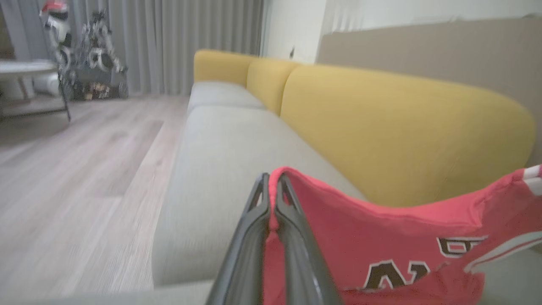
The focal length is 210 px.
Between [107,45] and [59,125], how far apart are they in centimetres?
133.1

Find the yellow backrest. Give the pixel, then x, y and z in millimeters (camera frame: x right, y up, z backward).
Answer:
(402, 136), at (353, 69, -550)

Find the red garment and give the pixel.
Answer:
(381,237)

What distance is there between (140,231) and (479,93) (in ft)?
3.81

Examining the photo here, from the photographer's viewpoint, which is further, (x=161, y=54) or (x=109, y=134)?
(x=161, y=54)

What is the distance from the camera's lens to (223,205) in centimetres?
47.9

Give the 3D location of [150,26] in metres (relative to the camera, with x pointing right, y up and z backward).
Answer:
(-1.641, 1.834, -2.729)

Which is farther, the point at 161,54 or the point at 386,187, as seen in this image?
the point at 161,54

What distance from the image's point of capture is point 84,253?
0.69 meters

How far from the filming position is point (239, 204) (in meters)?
0.48

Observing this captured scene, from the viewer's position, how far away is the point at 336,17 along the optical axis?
147.2cm

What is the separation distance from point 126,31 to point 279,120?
2.85 meters

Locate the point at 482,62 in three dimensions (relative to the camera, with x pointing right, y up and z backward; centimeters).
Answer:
(66.0, 31.1, -60.6)

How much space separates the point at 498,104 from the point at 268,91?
138.0 centimetres

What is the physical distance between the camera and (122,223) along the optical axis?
839mm

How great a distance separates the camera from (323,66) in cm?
108.9

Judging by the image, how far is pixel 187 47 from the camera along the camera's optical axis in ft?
9.72

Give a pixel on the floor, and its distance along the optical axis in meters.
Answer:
[64, 191], 0.950 meters

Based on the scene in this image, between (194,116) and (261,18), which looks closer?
(194,116)

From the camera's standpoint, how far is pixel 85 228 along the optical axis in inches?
30.98
